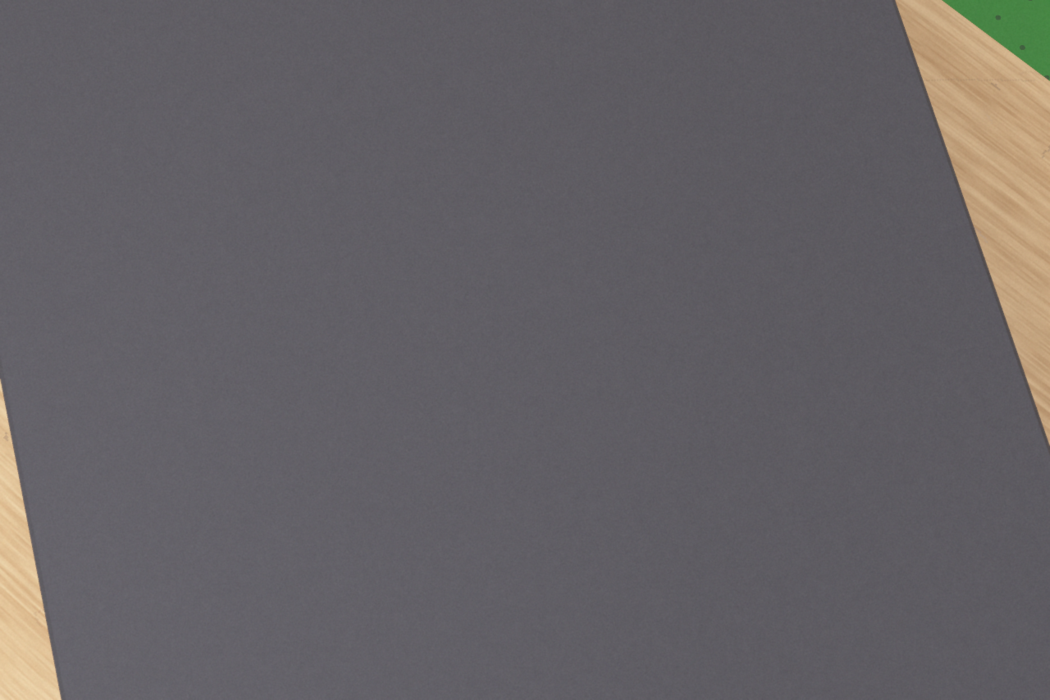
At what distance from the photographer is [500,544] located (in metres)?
0.40

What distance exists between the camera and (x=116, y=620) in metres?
0.39

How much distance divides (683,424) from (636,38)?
70 mm

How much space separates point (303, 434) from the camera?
40.2cm

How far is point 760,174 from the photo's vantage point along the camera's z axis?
41.9cm

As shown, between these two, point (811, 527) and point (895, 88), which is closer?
point (811, 527)

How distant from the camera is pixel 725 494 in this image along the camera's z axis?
39.8 centimetres

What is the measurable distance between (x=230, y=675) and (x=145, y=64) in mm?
107

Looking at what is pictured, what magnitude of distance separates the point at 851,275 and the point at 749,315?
18 mm

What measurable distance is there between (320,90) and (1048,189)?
152 millimetres

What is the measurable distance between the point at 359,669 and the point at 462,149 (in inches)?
3.54

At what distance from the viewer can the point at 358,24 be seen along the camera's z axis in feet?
1.41

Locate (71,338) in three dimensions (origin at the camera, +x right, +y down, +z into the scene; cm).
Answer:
(-7.3, -0.2, 40.7)

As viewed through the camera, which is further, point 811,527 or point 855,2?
point 855,2

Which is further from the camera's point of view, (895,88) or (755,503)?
(895,88)

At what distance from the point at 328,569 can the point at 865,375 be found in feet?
0.30

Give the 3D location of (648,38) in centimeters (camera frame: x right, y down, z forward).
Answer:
(2.1, -5.3, 42.8)

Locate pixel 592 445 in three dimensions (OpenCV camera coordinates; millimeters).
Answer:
(11, 15, 401)

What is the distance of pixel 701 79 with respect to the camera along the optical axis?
16.74 inches

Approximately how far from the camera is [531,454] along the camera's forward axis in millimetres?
401

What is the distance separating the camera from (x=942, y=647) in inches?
15.35
